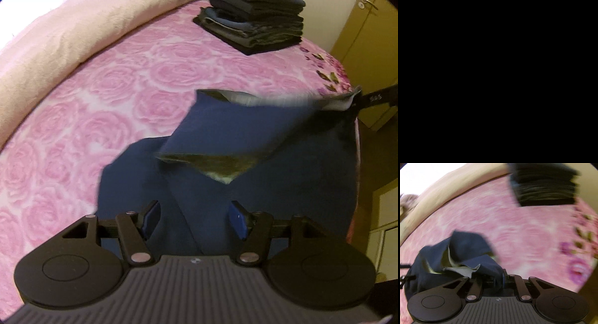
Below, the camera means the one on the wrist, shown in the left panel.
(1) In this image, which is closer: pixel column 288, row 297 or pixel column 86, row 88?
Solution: Pixel column 288, row 297.
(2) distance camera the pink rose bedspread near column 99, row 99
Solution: Estimated at 0.336 metres.
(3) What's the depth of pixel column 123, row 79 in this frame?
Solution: The depth is 0.370 metres.
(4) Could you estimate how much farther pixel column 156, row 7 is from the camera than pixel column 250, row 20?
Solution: Around 0.103 metres, I think.
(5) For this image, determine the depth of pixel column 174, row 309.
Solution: I'd estimate 0.037 metres.
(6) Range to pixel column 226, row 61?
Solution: Close to 0.425 metres.
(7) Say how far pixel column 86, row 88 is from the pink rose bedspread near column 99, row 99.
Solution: I'd say 0.065 metres.
